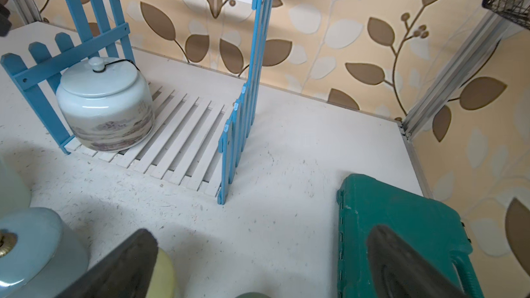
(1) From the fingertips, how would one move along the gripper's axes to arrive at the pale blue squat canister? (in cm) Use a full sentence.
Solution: My fingers reach the pale blue squat canister once I move 22.8 centimetres to the left, 12.1 centimetres down and 6.8 centimetres forward.
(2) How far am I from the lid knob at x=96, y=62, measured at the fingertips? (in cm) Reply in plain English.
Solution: Straight-line range from the fingertips to the lid knob at x=96, y=62: 35.3 centimetres.
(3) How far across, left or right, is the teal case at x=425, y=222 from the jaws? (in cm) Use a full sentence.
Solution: Measured sideways from the fingers, the position of the teal case is 25.9 centimetres to the right.
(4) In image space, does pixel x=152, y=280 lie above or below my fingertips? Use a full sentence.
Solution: Pixel x=152, y=280 appears below the fingertips in the image.
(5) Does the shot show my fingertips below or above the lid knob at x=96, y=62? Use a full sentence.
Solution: The fingertips appear below the lid knob at x=96, y=62 in the shot.
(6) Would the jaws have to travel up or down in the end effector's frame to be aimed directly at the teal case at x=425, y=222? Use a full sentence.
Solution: To aim directly at the teal case at x=425, y=222, the end effector must shift, in its own frame, down.
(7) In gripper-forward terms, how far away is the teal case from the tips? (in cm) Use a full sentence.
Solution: Counting only the direction the gripper points, the teal case is ahead of the jaw tips by 17.7 centimetres.
